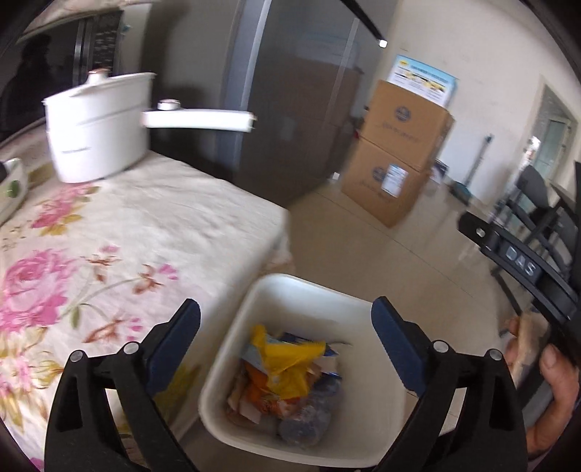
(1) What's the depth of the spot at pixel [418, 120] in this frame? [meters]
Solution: about 0.679 m
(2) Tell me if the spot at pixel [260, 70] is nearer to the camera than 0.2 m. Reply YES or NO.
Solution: NO
